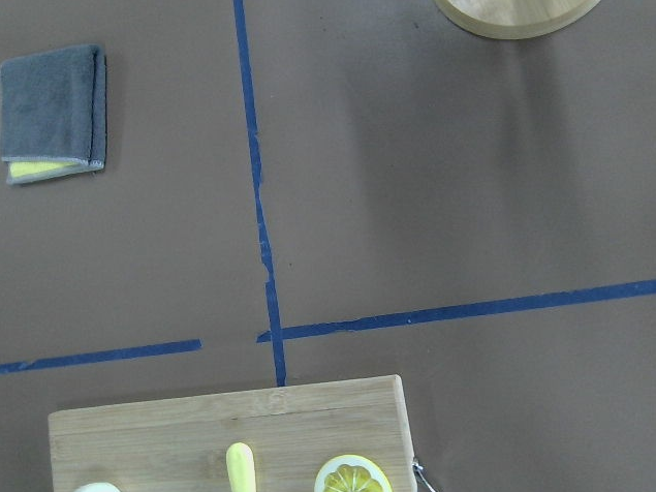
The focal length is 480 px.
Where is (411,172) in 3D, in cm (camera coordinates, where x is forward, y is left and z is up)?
(38.7, -6.8, 6.0)

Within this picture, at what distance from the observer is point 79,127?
458mm

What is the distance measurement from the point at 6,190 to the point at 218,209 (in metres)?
0.25

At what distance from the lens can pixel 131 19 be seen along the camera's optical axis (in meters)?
0.47

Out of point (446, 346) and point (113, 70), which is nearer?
point (446, 346)

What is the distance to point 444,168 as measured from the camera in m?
0.38

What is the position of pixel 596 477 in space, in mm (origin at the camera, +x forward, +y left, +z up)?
(335, -189, -163)

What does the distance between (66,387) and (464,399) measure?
0.37 meters

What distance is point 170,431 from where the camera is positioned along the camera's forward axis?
0.41 m

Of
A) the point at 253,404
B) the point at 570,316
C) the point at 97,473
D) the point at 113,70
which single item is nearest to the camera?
the point at 570,316

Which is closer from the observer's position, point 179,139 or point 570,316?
point 570,316

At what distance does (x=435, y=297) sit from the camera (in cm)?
37.4

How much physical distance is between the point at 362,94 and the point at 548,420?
0.957 ft

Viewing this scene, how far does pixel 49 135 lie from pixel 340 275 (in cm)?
32.2

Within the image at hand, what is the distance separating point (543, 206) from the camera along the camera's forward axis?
1.173ft

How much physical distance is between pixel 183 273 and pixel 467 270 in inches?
9.81

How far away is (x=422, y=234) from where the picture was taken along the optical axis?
38.0cm

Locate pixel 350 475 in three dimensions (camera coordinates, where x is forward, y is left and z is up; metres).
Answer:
(0.357, -0.017, -0.172)

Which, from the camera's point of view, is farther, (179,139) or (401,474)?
(179,139)

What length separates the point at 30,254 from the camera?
486 mm

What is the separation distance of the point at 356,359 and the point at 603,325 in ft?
0.60

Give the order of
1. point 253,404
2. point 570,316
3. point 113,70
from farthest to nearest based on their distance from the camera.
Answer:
1. point 113,70
2. point 253,404
3. point 570,316

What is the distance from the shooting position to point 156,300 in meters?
0.44
